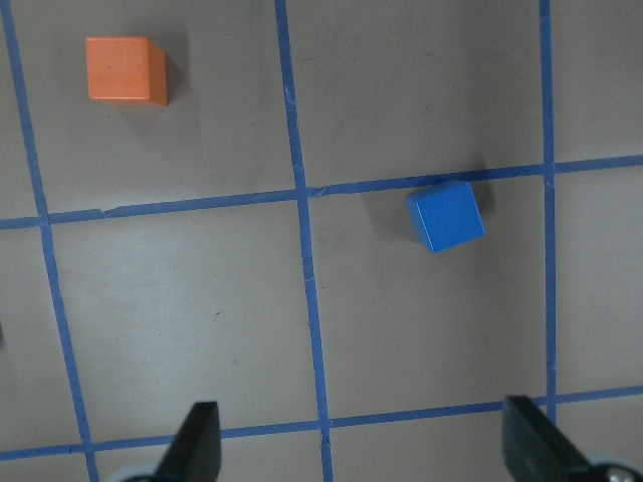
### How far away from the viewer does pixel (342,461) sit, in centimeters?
around 48.9 cm

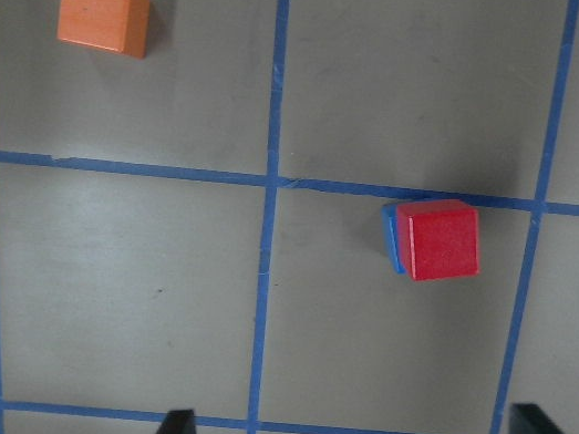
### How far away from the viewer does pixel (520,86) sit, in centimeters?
around 42.9 cm

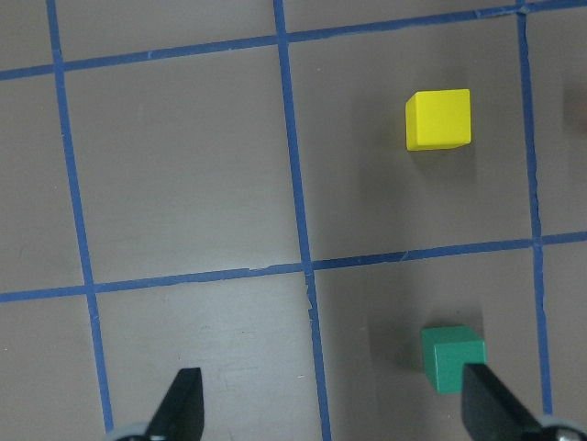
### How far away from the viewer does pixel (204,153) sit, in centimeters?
around 45.0 cm

